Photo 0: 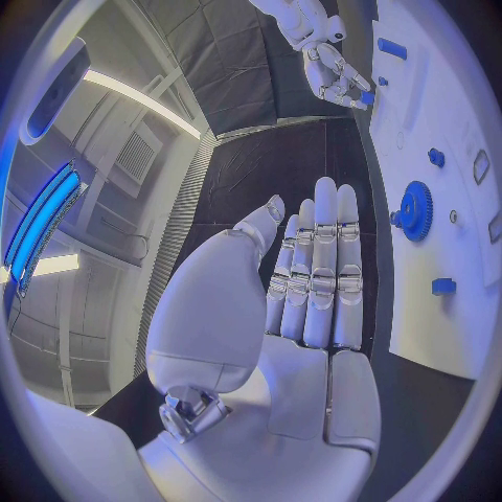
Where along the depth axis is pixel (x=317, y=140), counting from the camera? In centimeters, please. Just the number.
80.7
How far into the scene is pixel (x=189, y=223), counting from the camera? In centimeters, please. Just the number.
118.8
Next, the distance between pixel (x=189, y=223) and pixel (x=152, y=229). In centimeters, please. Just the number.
72.1
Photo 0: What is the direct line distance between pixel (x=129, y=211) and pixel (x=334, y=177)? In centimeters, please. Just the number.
231.2
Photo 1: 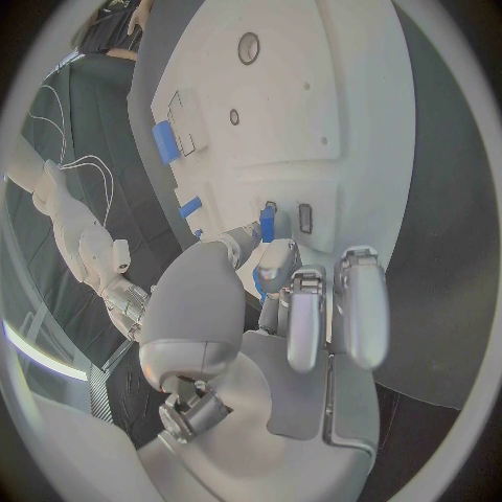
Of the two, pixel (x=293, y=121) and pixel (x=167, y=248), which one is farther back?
pixel (x=167, y=248)
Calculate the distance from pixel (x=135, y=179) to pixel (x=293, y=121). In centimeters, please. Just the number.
111.6
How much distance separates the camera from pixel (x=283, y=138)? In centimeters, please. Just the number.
9.2
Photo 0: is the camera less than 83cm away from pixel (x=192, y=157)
no
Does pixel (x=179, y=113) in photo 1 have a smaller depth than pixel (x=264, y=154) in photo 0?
yes
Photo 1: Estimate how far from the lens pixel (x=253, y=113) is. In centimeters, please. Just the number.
9.5
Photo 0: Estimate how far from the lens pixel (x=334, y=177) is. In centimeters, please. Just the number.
68.5
